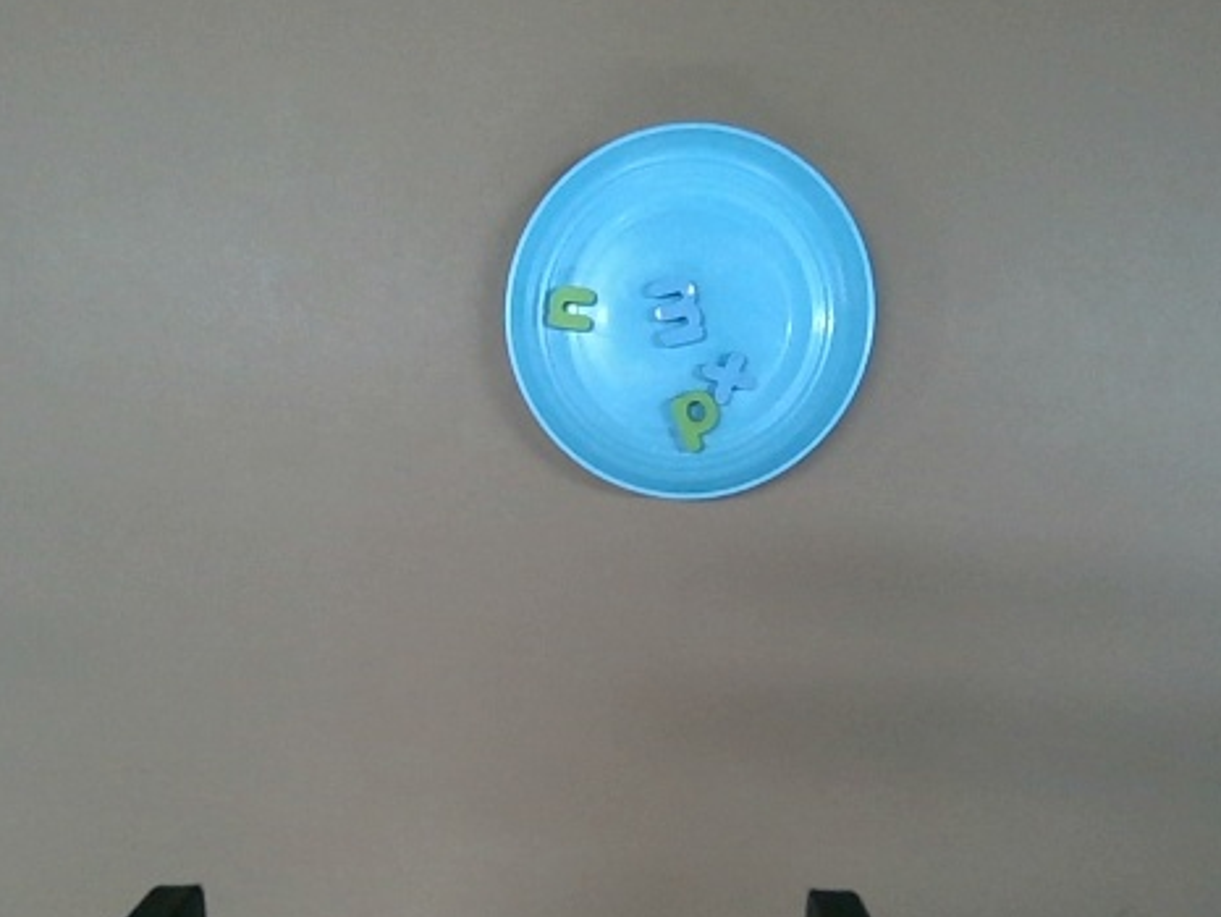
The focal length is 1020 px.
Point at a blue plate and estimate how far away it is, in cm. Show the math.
Position in the image: (693, 284)
Endpoints: (558, 442), (821, 179)
Size in pixels = √((821 − 558)² + (442 − 179)²) = 372 px
True size ≈ 19.8 cm
Depth = focal length × true size ÷ size in pixels = 1020 × 19.8 ÷ 372 = 54.3 cm
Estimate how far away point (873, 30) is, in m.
0.55
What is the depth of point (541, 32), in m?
0.55
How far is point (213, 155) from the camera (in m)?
0.57
